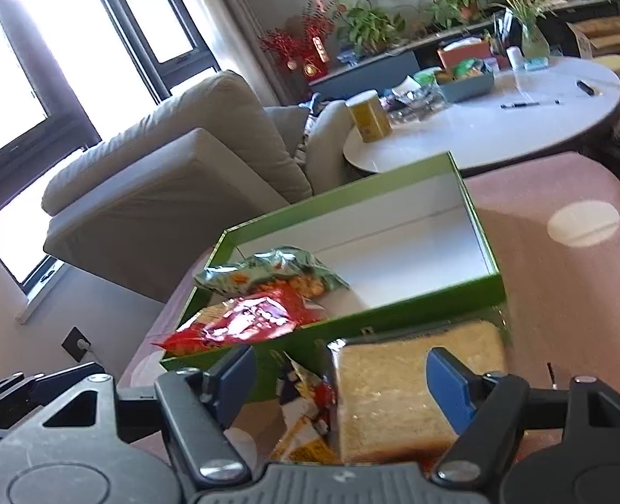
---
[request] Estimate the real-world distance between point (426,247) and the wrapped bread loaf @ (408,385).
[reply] 7.7 in.
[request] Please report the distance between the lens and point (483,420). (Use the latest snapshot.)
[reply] 2.7 in.
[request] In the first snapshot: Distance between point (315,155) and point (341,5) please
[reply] 67.6 in.
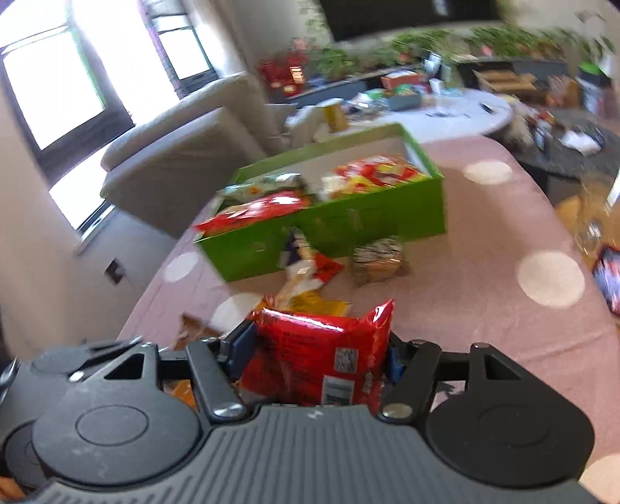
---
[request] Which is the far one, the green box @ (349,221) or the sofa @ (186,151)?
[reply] The sofa.
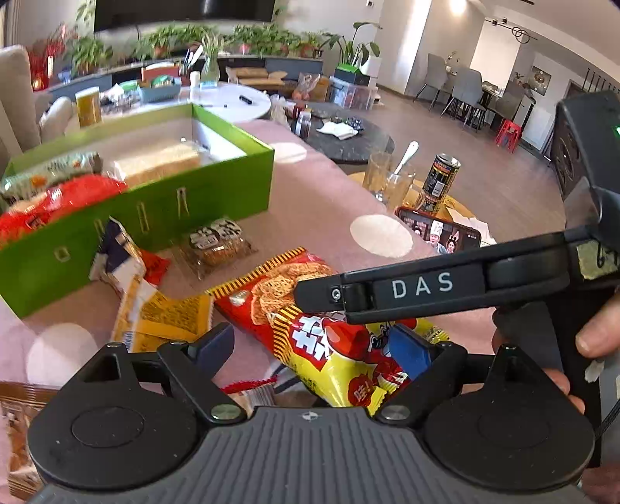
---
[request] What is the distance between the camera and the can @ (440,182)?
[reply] 18.9 in.
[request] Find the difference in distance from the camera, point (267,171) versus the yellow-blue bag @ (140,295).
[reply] 3.5 in.
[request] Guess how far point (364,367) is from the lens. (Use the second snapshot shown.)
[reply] 3.7 in.
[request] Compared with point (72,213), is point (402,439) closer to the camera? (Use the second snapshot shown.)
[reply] Yep.
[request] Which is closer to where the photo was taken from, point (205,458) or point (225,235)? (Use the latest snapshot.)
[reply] Point (205,458).
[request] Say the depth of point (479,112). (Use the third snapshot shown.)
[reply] 137.0 in.
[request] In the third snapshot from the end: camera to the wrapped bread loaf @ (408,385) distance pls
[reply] 8.3 in.
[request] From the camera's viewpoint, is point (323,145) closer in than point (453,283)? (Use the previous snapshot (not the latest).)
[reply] Nope.
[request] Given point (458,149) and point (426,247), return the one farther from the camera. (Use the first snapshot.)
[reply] Point (458,149).
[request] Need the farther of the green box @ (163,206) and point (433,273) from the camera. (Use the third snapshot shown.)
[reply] The green box @ (163,206).
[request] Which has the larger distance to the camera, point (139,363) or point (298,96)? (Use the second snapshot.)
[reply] Point (298,96).
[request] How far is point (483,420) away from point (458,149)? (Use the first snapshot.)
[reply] 29.6 in.
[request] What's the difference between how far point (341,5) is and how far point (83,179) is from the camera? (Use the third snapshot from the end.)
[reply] 53.5 in.
